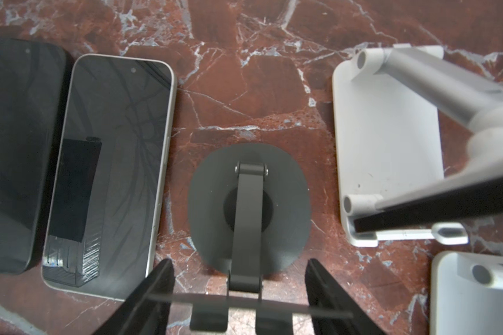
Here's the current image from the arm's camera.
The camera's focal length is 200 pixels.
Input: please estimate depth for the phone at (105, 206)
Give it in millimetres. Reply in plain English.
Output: The camera sees the phone at (105, 206) at a depth of 128 millimetres.
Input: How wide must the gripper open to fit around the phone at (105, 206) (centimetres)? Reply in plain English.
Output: The width across the phone at (105, 206) works out to 7.2 centimetres.
